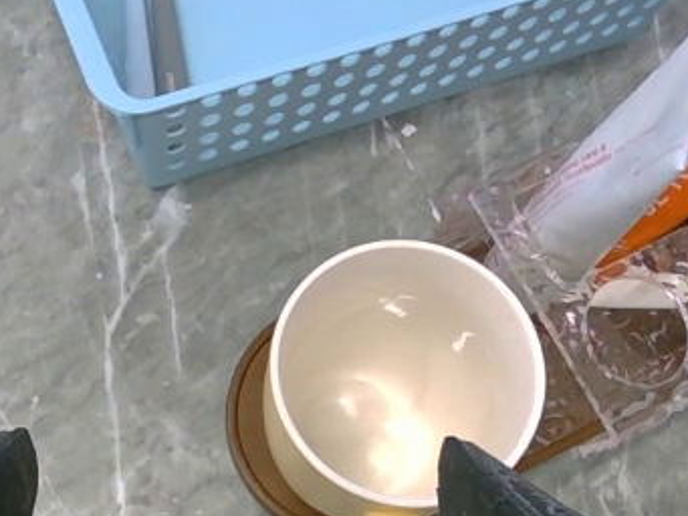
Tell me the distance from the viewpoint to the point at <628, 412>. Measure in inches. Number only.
11

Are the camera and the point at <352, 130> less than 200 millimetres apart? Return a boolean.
False

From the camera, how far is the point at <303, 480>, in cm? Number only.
26

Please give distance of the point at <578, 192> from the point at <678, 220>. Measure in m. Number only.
0.06

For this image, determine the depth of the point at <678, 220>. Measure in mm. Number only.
313

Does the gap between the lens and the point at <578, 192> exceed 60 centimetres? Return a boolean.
False

